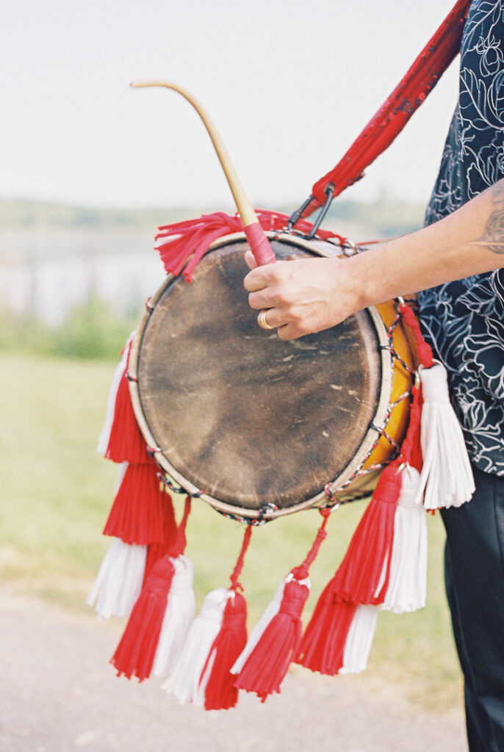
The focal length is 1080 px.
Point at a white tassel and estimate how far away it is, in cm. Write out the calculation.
Location: (441, 445)
Endpoints: (433, 366), (449, 505)
Apparent size = √((449 − 433)² + (505 − 366)²) = 140 px
Physical size ≈ 15.6 cm
Depth = focal length × physical size ÷ apparent size = 1080 × 15.6 ÷ 140 = 120.3 cm
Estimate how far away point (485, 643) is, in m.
1.180
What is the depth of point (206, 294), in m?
1.292
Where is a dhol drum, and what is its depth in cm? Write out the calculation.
Location: (266, 391)
Endpoints: (135, 339), (400, 443)
Apparent size = √((400 − 135)² + (443 − 339)²) = 285 px
Physical size ≈ 33.4 cm
Depth = focal length × physical size ÷ apparent size = 1080 × 33.4 ÷ 285 = 126.6 cm
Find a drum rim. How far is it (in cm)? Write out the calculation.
Location: (358, 454)
Endpoints: (162, 468), (378, 314)
Apparent size = √((378 − 162)² + (468 − 314)²) = 265 px
Physical size ≈ 30.9 cm
Depth = focal length × physical size ÷ apparent size = 1080 × 30.9 ÷ 265 = 125.9 cm
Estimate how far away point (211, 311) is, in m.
1.289
